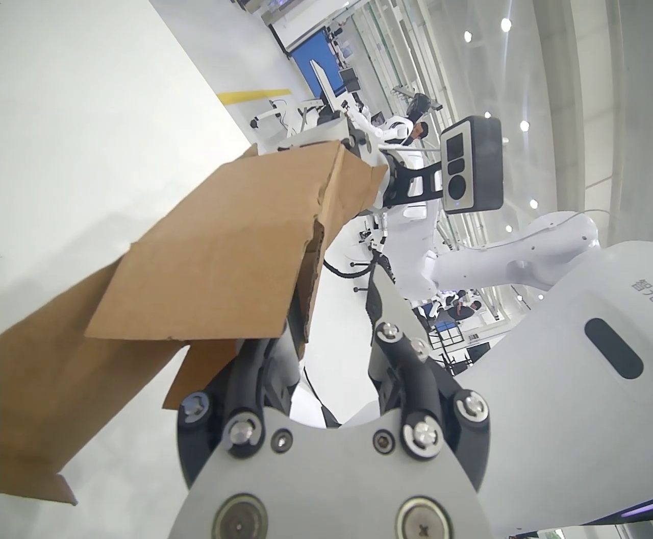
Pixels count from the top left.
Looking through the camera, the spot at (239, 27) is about 294.8 cm away.
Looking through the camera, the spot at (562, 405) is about 23.5 cm away.
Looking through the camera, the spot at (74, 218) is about 21.0 cm away.
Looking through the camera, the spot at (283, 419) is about 6.3 cm away.
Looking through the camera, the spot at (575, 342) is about 24.9 cm away.
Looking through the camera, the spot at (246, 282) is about 8.6 cm away.
